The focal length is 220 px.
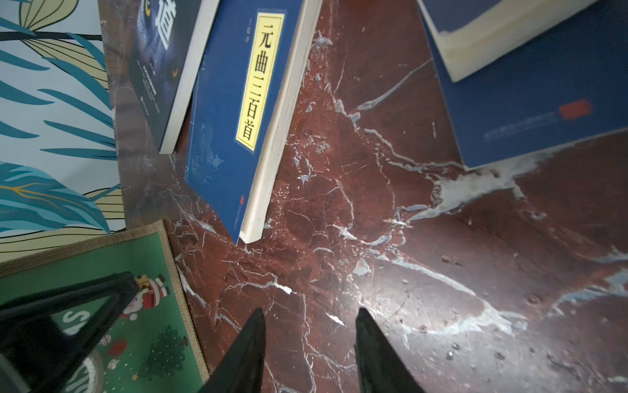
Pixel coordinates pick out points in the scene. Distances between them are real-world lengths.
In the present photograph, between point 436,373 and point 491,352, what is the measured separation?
0.115 ft

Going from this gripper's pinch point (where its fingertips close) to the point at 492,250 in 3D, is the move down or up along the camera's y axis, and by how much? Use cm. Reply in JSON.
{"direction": "up", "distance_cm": 2.3}

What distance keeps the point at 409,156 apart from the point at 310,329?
0.155m

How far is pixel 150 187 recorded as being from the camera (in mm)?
347

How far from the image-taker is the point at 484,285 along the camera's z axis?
11.7cm

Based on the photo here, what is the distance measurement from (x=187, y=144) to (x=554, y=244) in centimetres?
32.2

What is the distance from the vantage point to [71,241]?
1.399ft

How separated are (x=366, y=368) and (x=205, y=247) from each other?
244 millimetres

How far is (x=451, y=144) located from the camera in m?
0.118

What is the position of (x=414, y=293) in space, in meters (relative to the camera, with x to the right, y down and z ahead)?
(0.066, 0.058, 0.137)

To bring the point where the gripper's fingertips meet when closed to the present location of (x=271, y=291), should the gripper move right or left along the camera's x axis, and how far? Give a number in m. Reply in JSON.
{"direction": "left", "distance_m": 0.036}

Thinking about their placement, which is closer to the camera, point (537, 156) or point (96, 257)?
point (537, 156)

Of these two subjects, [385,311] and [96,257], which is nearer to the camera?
[385,311]

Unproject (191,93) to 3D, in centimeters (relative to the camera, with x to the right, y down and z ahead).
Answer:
(-12.7, -10.1, 24.0)

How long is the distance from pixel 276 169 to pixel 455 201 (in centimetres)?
13.0

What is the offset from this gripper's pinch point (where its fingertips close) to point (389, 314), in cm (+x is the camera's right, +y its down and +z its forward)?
(5.4, 2.6, 5.3)

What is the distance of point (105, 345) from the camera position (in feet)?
0.838

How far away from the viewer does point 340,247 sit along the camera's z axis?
16.4cm

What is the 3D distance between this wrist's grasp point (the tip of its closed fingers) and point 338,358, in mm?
112

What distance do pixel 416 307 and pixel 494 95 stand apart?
0.115 m

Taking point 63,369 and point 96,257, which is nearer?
point 63,369

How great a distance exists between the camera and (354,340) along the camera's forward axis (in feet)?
0.547

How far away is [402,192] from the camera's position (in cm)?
13.5

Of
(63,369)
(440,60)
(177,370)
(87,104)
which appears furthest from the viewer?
(87,104)

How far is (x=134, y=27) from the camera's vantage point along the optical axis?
1.043 ft

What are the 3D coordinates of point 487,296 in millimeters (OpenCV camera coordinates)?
(95, 51, 116)

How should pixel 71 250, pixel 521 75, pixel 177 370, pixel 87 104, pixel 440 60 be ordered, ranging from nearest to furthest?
pixel 521 75, pixel 440 60, pixel 71 250, pixel 177 370, pixel 87 104
